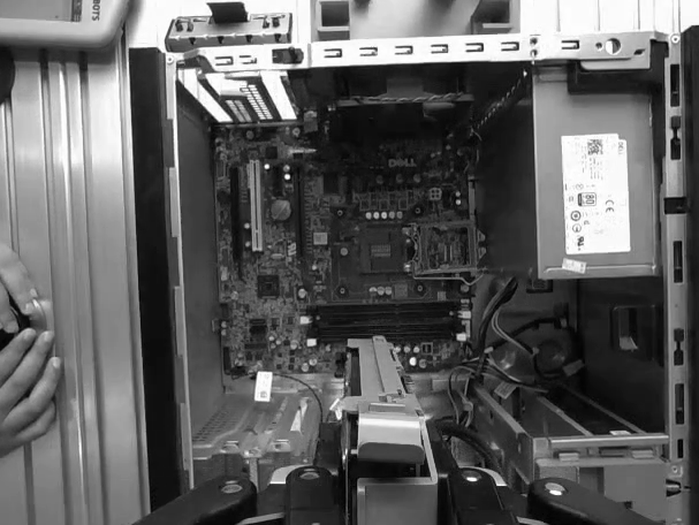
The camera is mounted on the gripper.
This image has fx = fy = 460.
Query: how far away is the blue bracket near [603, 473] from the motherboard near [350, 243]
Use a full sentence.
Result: Measured point to point, the motherboard near [350, 243] and the blue bracket near [603, 473] are 27.0 centimetres apart.
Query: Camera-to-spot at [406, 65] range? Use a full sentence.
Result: The estimated depth of the spot at [406, 65] from the camera is 28.2 centimetres.
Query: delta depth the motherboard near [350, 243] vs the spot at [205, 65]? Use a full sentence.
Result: How much farther the motherboard near [350, 243] is than the spot at [205, 65] from the camera: 15.2 centimetres.
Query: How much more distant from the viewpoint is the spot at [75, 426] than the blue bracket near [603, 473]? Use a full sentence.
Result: Compared with the blue bracket near [603, 473], the spot at [75, 426] is farther from the lens by 17.7 centimetres.
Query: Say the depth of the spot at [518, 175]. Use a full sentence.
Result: In this image, the depth of the spot at [518, 175] is roughly 32.6 centimetres.
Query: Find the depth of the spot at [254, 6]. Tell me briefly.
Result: The depth of the spot at [254, 6] is 45.3 centimetres.
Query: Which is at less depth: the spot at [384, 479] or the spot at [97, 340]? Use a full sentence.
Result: Between the spot at [384, 479] and the spot at [97, 340], the one more in the foreground is the spot at [384, 479].
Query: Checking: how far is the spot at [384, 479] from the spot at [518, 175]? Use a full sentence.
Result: Taking depth into account, the spot at [384, 479] and the spot at [518, 175] are 26.6 centimetres apart.
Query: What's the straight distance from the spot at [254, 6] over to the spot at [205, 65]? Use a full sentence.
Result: distance from the spot at [254, 6] to the spot at [205, 65] is roughly 21.2 centimetres
